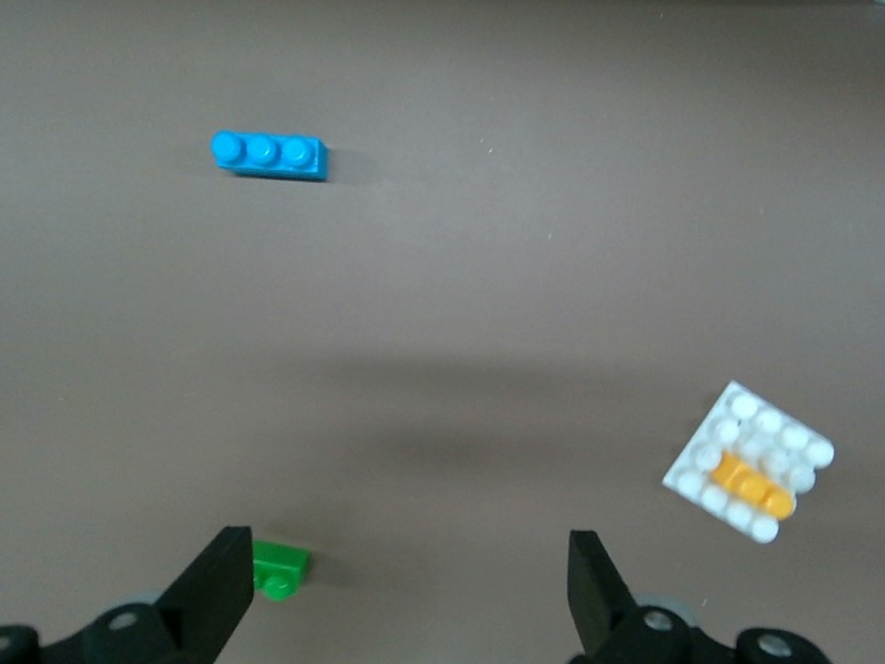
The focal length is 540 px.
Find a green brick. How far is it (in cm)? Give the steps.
Location: (281, 567)
Endpoints: (282, 544), (282, 599)
Span in the image = 599 - 544 = 55 px
Actual span: about 5.7 cm
Distance from the camera = focal length * actual span / span in the image = 540 * 5.7 / 55 = 56.0 cm
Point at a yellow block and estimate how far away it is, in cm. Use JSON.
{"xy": [752, 484], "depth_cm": 51.3}
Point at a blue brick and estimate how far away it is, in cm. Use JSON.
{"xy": [273, 152], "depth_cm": 47.6}
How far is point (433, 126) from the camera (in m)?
0.52
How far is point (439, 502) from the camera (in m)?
0.57
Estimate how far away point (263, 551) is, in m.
0.56
